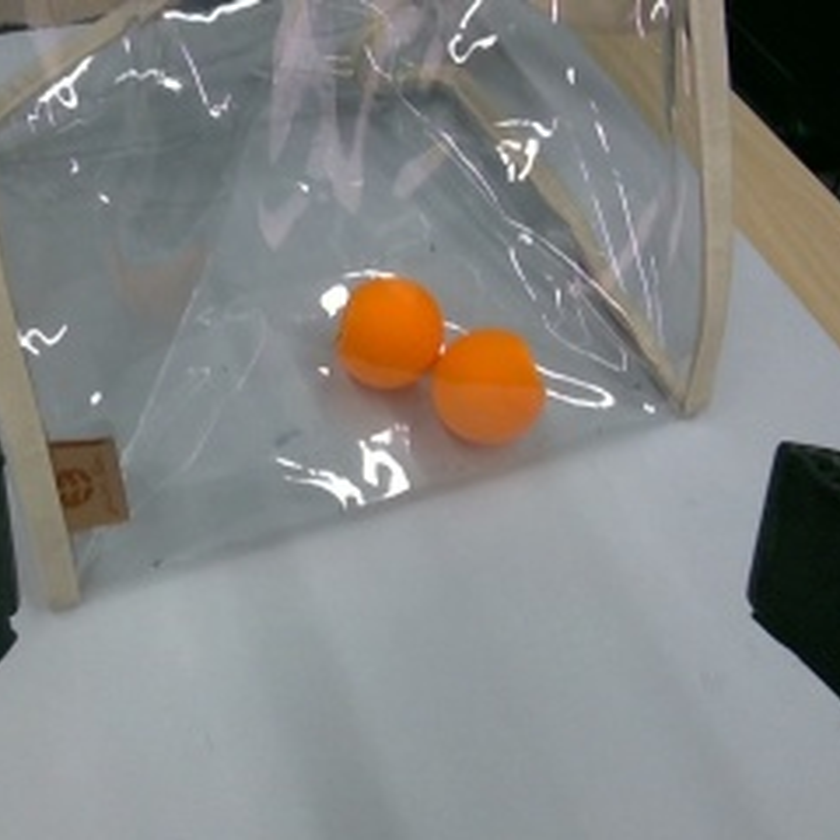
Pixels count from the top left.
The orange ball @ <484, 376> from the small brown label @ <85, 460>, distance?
About 13.5 centimetres
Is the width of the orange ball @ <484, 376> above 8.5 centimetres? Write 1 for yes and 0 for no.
0
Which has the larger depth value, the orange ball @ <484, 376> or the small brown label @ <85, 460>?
The orange ball
